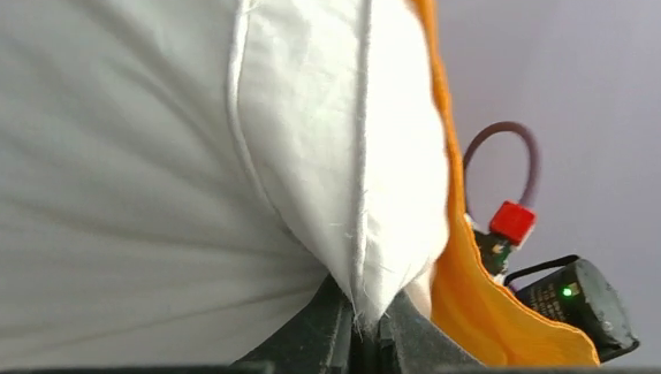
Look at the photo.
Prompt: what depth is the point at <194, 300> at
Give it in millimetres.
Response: Approximately 143 millimetres

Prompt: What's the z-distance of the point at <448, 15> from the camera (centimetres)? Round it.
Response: Approximately 69 centimetres

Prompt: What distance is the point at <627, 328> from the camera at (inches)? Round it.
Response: Approximately 11 inches

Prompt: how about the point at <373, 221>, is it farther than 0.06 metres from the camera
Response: Yes

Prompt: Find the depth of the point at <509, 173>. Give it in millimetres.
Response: Approximately 735 millimetres

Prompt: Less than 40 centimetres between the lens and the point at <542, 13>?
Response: No

